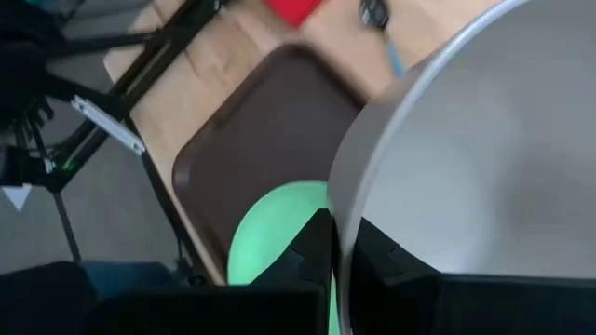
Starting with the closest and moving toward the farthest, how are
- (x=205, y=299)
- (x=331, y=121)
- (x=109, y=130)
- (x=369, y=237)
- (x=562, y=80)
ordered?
1. (x=205, y=299)
2. (x=369, y=237)
3. (x=562, y=80)
4. (x=331, y=121)
5. (x=109, y=130)

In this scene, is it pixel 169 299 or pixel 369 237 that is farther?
pixel 369 237

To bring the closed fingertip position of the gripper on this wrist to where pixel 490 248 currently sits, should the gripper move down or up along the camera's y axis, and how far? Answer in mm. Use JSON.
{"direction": "down", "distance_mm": 24}

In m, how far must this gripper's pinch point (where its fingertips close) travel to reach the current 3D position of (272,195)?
0.358

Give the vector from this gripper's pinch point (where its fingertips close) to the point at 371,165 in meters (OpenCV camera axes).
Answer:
(0.006, -0.020, -0.033)

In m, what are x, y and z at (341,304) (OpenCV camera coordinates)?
(0.010, 0.037, 0.083)

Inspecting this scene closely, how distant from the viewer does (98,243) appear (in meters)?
2.061

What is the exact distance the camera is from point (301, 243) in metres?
0.074

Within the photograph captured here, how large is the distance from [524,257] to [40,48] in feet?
2.325

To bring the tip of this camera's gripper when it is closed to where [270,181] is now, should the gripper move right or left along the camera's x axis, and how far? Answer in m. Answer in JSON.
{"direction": "left", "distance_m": 0.066}

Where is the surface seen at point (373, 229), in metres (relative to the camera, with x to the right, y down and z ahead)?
(0.019, 0.017, 0.083)

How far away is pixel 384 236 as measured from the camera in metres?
0.078

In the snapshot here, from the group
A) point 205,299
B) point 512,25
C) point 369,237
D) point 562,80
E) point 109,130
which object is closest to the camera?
point 205,299

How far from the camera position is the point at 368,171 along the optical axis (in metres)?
0.077

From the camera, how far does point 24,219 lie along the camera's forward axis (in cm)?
248.3

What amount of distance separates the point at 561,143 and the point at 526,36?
62 mm

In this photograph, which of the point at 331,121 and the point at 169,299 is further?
the point at 331,121

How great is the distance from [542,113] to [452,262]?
85 millimetres

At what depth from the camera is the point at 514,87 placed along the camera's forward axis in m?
0.133

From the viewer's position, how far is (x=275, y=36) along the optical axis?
0.542 m

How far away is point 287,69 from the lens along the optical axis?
51.4cm

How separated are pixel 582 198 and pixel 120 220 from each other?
7.614 feet

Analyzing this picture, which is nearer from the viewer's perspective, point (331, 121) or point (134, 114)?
point (331, 121)

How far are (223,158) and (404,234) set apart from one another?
0.444m

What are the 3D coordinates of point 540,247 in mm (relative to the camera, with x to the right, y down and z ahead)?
(123, 41, 156)

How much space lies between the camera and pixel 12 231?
8.285 feet

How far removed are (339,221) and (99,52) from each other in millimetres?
675
